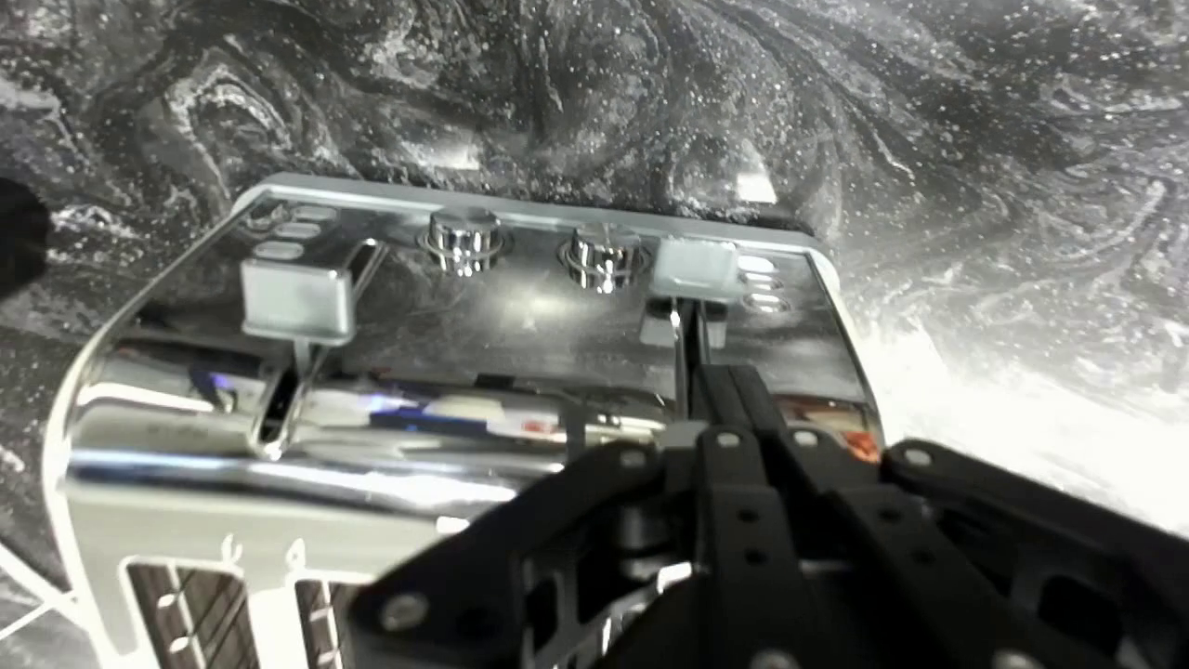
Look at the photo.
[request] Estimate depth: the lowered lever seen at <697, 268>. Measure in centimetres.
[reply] about 27.2cm
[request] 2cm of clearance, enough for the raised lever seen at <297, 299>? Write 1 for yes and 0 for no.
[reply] 0
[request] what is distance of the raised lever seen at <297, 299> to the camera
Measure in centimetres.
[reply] about 19.4cm
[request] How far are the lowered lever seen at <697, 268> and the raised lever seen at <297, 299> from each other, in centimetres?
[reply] about 14.8cm
